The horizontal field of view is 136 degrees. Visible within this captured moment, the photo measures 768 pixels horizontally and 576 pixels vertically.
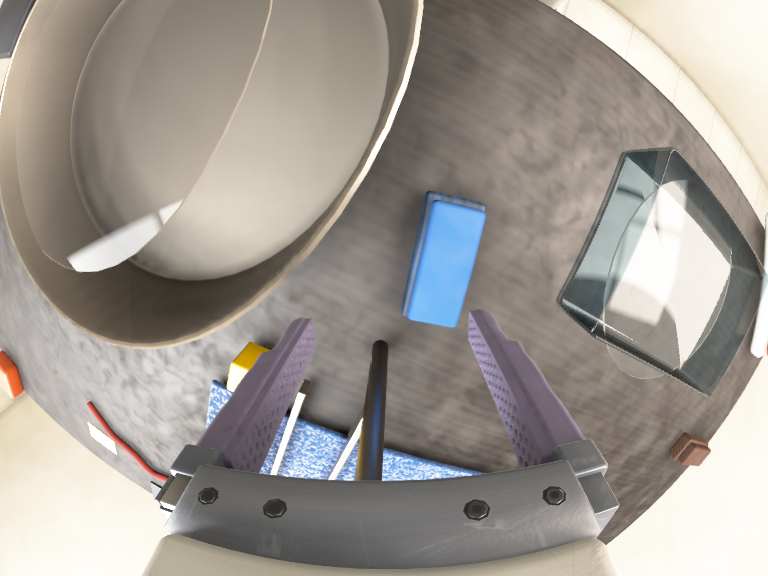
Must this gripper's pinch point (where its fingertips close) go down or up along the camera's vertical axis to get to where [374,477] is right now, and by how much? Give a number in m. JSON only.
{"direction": "down", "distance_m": 0.081}

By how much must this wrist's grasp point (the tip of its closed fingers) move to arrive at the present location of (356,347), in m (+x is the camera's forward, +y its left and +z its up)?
(0.150, 0.031, -0.038)

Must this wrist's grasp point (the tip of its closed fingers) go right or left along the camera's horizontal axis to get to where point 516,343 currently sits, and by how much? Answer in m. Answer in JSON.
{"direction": "right", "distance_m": 0.050}

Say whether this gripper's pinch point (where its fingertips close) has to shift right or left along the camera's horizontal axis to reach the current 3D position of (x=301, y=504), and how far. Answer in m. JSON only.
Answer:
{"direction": "left", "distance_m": 0.019}

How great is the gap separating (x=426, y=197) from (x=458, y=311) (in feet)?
0.312

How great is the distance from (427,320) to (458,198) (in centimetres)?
10.1

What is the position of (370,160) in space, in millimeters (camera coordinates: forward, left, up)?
(150, 7, 62)

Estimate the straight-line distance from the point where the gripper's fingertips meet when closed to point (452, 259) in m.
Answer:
0.100

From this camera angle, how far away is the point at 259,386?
105 mm

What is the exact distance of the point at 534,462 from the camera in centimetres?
7.1

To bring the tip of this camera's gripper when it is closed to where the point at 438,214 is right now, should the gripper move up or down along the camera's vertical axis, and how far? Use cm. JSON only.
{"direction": "up", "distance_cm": 7.6}

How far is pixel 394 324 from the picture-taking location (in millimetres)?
308

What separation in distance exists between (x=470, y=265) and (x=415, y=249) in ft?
0.155

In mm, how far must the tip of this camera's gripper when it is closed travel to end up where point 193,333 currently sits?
129

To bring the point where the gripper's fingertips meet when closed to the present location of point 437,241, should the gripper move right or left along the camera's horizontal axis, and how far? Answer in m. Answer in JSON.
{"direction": "right", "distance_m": 0.037}

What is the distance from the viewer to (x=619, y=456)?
14.55 inches

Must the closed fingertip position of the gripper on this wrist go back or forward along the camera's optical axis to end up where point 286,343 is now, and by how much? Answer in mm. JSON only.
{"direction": "back", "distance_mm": 29}

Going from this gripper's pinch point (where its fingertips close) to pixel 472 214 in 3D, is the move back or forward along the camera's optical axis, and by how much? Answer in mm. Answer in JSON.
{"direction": "forward", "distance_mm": 65}

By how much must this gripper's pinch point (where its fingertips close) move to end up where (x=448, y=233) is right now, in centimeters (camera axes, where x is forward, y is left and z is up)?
(7.0, -4.5, 6.2)

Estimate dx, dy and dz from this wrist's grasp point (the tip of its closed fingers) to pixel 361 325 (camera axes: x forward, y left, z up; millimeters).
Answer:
(142, 25, -15)
